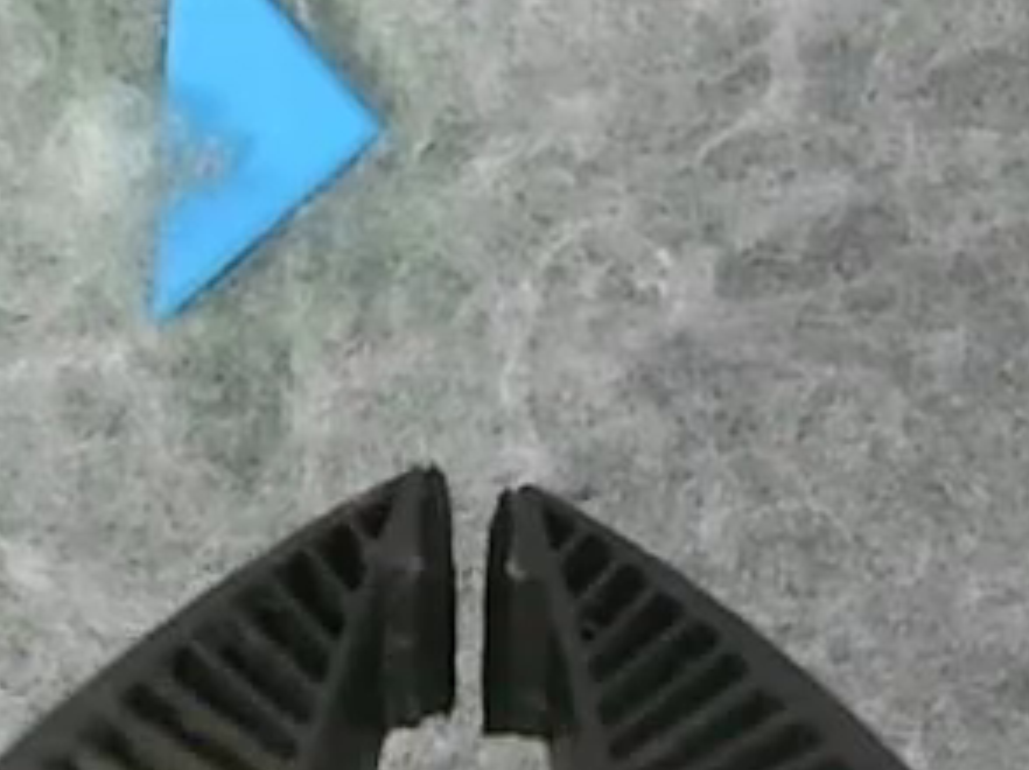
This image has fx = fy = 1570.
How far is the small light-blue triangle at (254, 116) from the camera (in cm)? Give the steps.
Actual span ≈ 2.4 cm
Edge pixels: (168, 111), (377, 124)
Span in pixels = √((377 - 168)² + (124 - 111)²) = 209 px
Distance from the camera = focal length · actual span / span in pixels = 1570 · 2.4 / 209 = 18.0 cm
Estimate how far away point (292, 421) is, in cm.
18.9
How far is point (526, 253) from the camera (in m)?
0.191
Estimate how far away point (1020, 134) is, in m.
0.197
